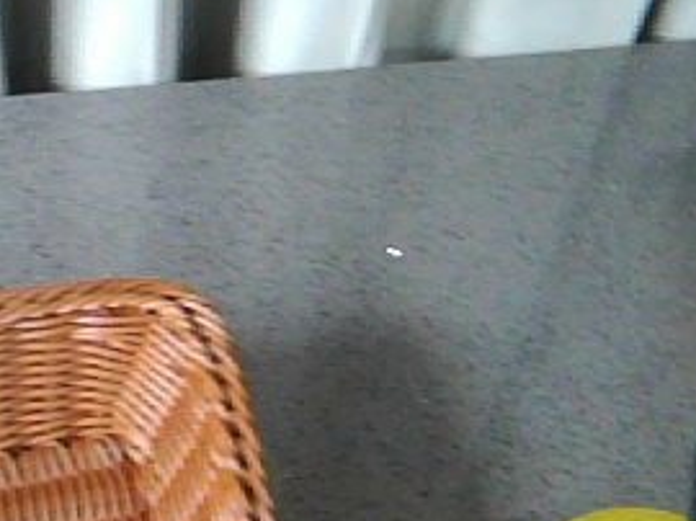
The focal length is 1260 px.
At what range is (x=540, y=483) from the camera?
0.553m

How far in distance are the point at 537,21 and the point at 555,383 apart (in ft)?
0.881

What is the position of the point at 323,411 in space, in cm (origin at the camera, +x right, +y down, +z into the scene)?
(-1.1, 6.7, 56.5)

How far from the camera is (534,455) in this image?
562 mm

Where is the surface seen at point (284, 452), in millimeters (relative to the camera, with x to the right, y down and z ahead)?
(-27, 82, 547)

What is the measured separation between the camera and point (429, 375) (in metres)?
0.589

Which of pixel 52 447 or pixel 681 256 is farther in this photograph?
pixel 681 256

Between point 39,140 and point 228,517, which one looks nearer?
point 228,517

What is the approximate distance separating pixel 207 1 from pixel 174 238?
0.521ft

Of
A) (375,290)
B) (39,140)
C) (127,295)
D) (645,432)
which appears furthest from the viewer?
(39,140)

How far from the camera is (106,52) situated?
68.9 centimetres

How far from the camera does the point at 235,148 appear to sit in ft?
2.242

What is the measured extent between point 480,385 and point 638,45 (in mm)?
307

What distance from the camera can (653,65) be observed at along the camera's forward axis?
2.558 feet

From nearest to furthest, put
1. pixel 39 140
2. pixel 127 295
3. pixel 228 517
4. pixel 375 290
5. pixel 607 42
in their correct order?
pixel 228 517
pixel 127 295
pixel 375 290
pixel 39 140
pixel 607 42

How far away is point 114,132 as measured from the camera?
2.232 ft

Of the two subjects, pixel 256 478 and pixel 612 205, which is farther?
pixel 612 205

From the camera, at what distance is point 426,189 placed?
680mm

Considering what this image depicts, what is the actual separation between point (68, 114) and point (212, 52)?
9.7cm

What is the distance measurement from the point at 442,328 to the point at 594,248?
105 millimetres

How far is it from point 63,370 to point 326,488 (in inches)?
4.72

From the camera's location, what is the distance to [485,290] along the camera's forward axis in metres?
0.632

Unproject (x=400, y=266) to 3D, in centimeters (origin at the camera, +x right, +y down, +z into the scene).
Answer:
(2.7, 0.3, 63.7)
